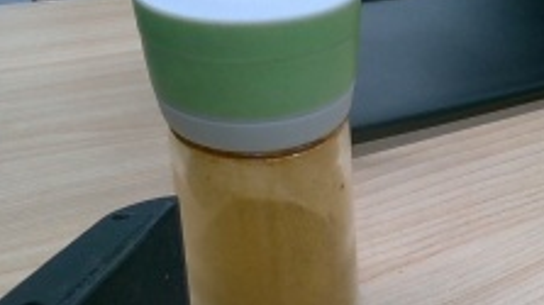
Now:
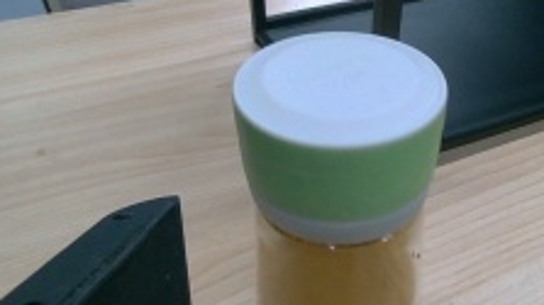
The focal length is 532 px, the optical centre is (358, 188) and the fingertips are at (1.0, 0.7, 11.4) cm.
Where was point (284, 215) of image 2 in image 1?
[186, 118]
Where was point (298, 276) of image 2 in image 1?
[210, 198]
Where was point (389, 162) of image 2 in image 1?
[289, 45]
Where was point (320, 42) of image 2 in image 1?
out of view
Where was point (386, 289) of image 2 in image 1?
[310, 216]
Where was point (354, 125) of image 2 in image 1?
[254, 4]
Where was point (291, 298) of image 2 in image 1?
[206, 228]
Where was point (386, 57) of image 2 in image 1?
out of view
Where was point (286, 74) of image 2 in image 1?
out of view
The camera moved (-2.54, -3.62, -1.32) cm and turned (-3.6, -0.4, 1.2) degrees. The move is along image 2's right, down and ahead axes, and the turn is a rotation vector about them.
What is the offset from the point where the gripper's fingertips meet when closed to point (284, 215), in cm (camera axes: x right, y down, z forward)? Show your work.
In image 1: (186, 118)
Lens distortion: small
Without the rotation = (186, 118) rotated by (3.6, 0.4, -1.2) degrees = (187, 87)
Disparity in y = 87 − 215 = -128 px
Pixels from centre = 87 − 188 = -101 px
Depth = (focal length × move down − pixels from centre × move ahead) / disparity = (532 × (-3.62) − (-101) × (-1.32)) / (-128) = (-1925.84 − 133.32) / (-128) = -2059.16 / (-128) = 16.1 cm
Right of the camera = (x − centre x) × depth / focal length = (284 − 358) × 16.1 / 532 = -2.2 cm
Down from the camera = (y − centre y) × depth / focal length = (215 − 188) × 16.1 / 532 = 0.8 cm
Offset = (right, down, depth) − fingertips = (-2.2, 0.8, 16.1) − (1.0, 0.7, 11.4) = (-3.2, 0.1, 4.7) cm
Between the fingers? no
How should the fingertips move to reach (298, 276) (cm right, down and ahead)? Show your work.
In image 1: (210, 198)
Lens distortion: small
Without the rotation = (210, 198) rotated by (3.6, 0.4, -1.2) degrees = (214, 168)
Disparity in y = 168 − 276 = -108 px
Pixels from centre = 168 − 188 = -20 px
Depth = (focal length × move down − pixels from centre × move ahead) / disparity = (532 × (-3.62) − (-20) × (-1.32)) / (-108) = (-1925.84 − 26.4) / (-108) = -1952.24 / (-108) = 18.1 cm
Right of the camera = (x − centre x) × depth / focal length = (298 − 358) × 18.1 / 532 = -2.0 cm
Down from the camera = (y − centre y) × depth / focal length = (276 − 188) × 18.1 / 532 = 3.0 cm
Offset = (right, down, depth) − fingertips = (-2.0, 3.0, 18.1) − (1.0, 0.7, 11.4) = (-3.0, 2.3, 6.7) cm
Between the fingers? no
